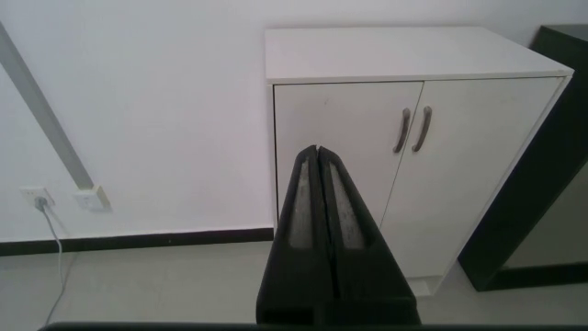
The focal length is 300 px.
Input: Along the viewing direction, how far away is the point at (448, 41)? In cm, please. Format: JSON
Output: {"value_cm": 62.5}
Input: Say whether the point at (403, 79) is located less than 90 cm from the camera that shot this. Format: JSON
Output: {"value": true}
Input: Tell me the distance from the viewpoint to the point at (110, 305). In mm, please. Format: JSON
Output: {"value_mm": 1012}
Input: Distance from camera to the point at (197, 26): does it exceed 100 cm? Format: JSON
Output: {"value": false}
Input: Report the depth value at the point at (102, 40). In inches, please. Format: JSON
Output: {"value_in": 26.9}
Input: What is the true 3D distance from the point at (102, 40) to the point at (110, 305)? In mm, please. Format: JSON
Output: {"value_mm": 840}
